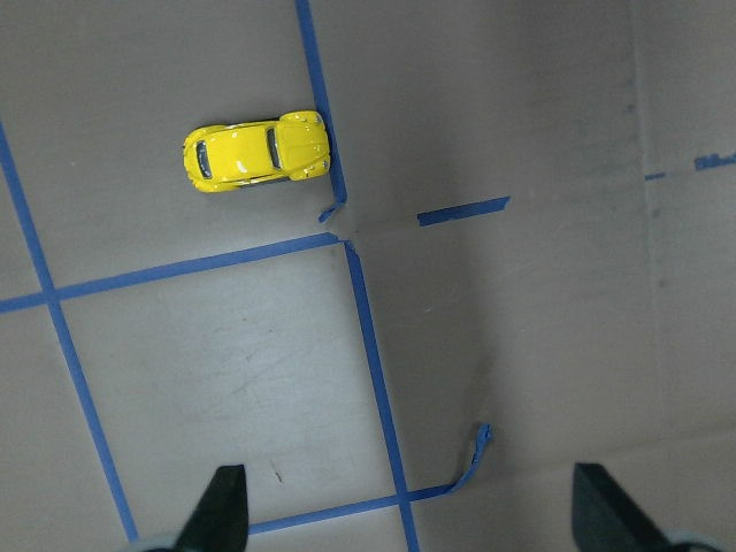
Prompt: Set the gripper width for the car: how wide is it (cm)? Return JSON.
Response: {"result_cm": 4.3}

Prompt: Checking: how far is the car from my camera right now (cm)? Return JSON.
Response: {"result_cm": 37.6}

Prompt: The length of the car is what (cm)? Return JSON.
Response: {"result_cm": 10.7}

